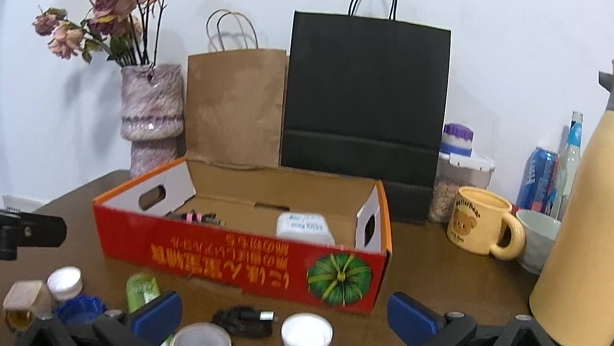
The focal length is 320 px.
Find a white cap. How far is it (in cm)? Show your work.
Pixel: (305, 333)
Edges: (281, 337), (332, 337)
Size in pixels = 332 - 281 = 51 px
Physical size ≈ 4.2 cm
Distance = focal length * physical size / size in pixels = 320 * 4.2 / 51 = 26.4 cm
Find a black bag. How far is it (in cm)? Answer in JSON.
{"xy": [366, 82], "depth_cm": 44.7}
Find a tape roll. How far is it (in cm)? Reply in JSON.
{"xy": [199, 337], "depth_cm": 23.0}
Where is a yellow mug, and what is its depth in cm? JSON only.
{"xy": [481, 214], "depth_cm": 39.8}
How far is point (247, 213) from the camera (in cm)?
50.5
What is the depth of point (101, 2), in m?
0.36
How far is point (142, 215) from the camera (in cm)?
30.5
